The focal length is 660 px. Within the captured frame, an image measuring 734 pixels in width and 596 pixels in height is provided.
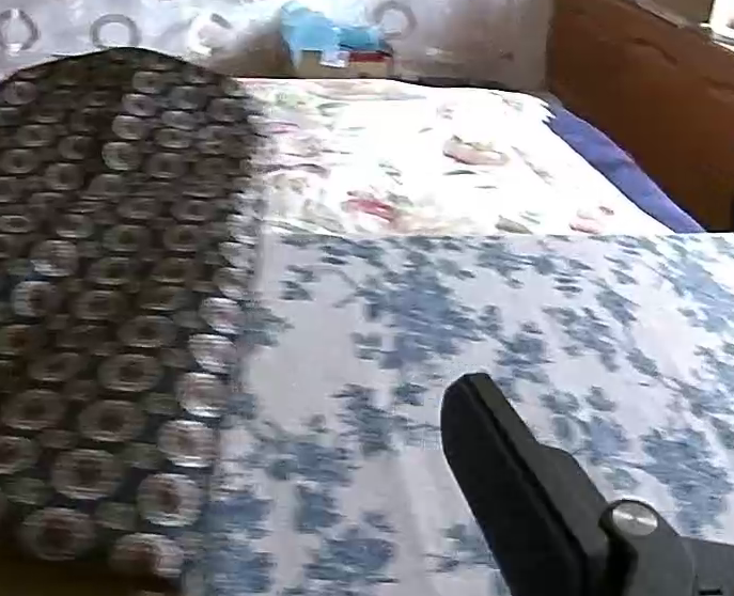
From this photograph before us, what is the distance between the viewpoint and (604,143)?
149.0 cm

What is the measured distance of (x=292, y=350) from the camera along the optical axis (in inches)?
13.23

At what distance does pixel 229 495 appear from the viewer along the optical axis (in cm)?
25.5

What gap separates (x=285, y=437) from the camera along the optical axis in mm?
286

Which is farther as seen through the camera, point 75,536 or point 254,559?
point 254,559

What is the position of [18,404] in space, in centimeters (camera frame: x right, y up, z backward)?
(-10.9, -3.7, -19.0)

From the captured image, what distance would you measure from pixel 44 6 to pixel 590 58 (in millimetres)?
1881

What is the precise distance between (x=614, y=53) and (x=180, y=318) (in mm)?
2182

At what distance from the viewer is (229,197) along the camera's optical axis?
0.309 meters

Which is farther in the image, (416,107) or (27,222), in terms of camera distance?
(416,107)

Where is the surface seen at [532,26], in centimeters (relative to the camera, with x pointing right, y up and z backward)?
(66.7, 98.3, -230.3)

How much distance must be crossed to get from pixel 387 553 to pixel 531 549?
0.172 meters

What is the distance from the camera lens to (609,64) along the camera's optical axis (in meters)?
2.077

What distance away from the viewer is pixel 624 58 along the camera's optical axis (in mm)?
2001

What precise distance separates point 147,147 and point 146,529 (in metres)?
0.212

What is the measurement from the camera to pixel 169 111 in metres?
0.342

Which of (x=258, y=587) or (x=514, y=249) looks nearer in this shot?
(x=258, y=587)

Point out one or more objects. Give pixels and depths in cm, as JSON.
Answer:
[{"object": "cluttered wooden counter", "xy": [699, 92], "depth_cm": 172.5}]
